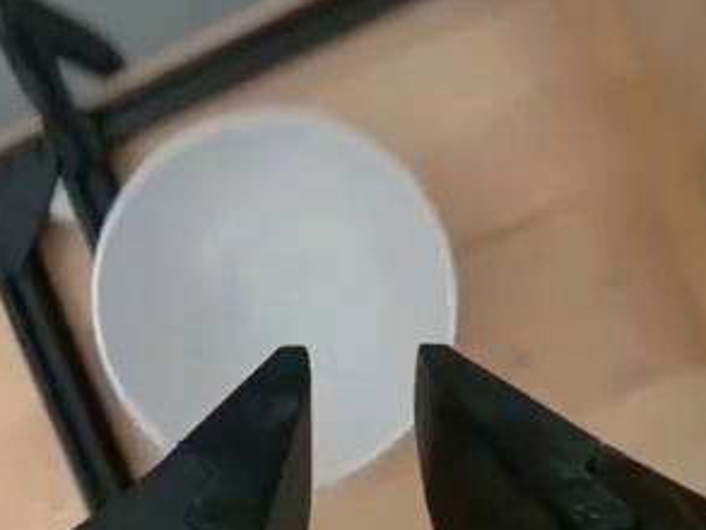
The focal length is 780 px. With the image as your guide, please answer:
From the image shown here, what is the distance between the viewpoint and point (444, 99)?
0.373m

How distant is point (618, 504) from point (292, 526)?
3.2 centimetres

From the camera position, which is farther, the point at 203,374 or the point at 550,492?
the point at 203,374

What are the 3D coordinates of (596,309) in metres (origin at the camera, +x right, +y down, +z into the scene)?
(0.112, 0.020, 0.369)

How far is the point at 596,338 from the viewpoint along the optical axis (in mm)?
369

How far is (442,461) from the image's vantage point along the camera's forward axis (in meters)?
0.096

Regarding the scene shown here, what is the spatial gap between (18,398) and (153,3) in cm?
99.5

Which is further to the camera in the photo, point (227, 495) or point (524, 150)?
point (524, 150)

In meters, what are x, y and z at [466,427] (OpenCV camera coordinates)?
(0.012, 0.017, 0.085)

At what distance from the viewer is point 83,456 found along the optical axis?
0.385 meters

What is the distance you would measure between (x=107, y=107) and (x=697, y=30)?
280 mm

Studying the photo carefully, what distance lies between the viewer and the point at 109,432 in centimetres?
39.3

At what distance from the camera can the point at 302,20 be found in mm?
373

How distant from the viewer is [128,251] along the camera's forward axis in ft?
1.087

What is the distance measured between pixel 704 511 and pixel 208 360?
30.3cm

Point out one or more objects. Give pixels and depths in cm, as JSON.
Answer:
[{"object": "lone white bowl", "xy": [275, 287], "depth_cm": 36.5}]

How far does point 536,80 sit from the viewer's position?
0.367 m
